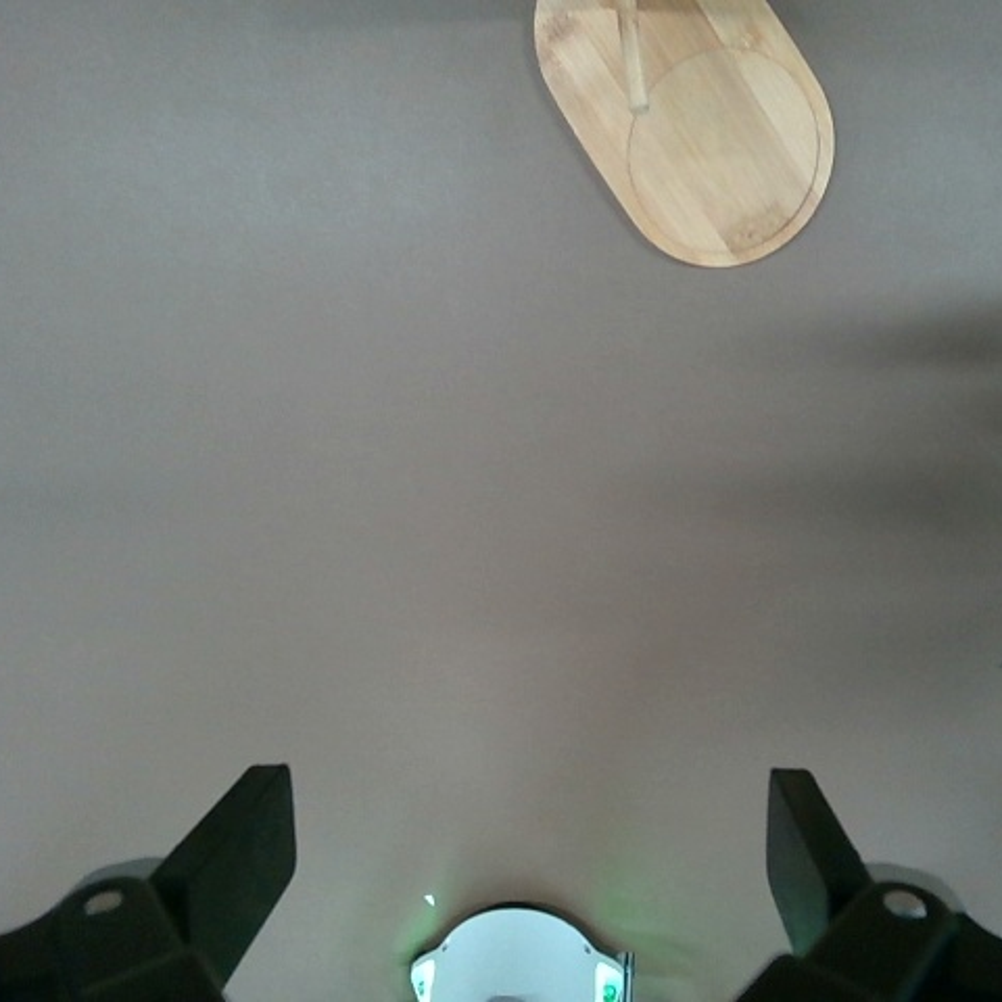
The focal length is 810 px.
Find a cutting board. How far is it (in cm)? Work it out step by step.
Location: (692, 103)
Edge pixels: (596, 164), (792, 40)
Span in pixels = √((792 - 596)² + (164 - 40)²) = 232 px
Real span ≈ 13.8 cm
Distance = focal length × real span / span in pixels = 810 × 13.8 / 232 = 48.2 cm
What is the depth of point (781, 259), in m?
0.54
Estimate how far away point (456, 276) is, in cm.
54.0
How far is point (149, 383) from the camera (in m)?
0.56
